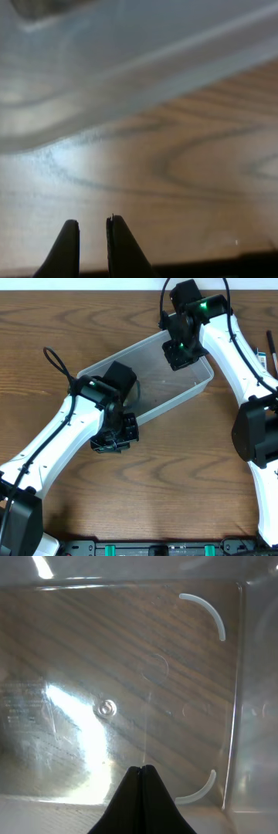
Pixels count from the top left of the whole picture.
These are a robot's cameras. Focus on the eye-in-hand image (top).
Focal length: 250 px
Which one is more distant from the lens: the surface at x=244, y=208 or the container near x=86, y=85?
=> I'd go with the surface at x=244, y=208.
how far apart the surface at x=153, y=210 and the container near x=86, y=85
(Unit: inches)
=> Roughly 5.8 in.
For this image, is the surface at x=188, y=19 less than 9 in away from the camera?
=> Yes
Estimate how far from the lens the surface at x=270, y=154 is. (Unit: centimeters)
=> The surface at x=270, y=154 sits about 25.6 cm away.
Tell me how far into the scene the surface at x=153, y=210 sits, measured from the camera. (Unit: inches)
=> Approximately 9.9 in.
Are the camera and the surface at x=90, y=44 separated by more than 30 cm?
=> No
